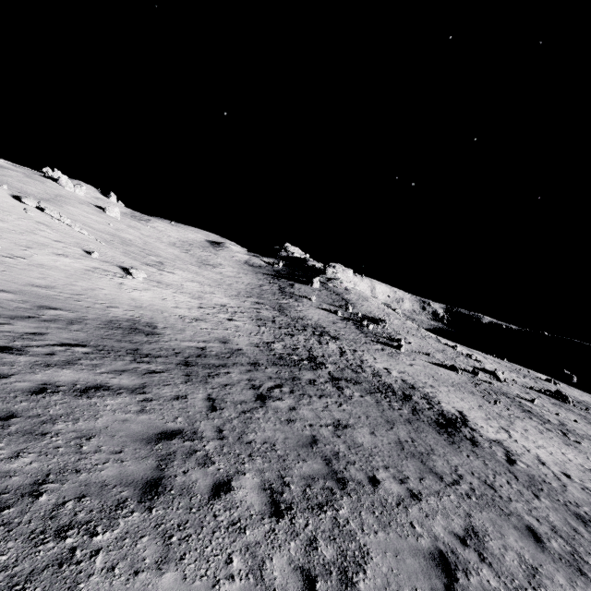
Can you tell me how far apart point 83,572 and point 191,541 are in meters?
1.24

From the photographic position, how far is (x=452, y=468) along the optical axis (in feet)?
33.0

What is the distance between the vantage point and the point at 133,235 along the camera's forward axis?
183ft

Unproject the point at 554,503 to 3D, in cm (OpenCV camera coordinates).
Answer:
(888, 713, 1012)

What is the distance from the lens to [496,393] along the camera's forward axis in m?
32.8

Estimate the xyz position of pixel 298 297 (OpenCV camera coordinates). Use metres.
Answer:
(0.72, 0.51, 65.50)

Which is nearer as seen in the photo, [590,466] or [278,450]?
[278,450]

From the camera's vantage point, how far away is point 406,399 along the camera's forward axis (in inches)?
757

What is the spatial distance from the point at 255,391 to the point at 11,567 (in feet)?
29.1

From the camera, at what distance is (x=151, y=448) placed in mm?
5855

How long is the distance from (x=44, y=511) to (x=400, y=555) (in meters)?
5.45

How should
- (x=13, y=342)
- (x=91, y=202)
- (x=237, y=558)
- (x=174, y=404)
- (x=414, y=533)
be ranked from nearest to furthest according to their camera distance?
1. (x=237, y=558)
2. (x=414, y=533)
3. (x=174, y=404)
4. (x=13, y=342)
5. (x=91, y=202)

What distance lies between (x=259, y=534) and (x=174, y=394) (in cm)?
539

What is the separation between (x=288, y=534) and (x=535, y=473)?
44.9ft

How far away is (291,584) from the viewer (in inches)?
153

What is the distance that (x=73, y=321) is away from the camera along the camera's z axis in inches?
507

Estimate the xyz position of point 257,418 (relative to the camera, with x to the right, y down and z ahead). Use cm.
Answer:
(-118, 378, 906)

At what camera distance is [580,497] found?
11.7 metres

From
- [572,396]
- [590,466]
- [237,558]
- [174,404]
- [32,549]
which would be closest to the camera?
[32,549]

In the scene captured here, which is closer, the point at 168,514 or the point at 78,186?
the point at 168,514

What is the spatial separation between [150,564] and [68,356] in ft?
25.8

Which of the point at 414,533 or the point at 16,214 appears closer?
the point at 414,533

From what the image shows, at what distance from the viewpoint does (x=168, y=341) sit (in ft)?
50.4
